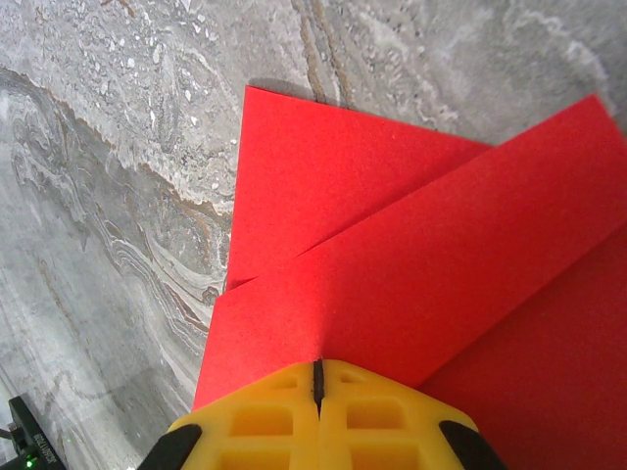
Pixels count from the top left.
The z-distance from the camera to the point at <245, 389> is 3.0 inches.
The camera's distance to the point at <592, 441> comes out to 2.5 inches.
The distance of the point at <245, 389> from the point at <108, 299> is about 5.2 inches.
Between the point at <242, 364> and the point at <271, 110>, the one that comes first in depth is the point at <271, 110>.
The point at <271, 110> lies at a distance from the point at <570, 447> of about 3.4 inches.
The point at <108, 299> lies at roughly 7.1 inches from the camera.
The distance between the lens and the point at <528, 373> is 2.6 inches.
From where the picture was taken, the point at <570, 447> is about 2.6 inches away.
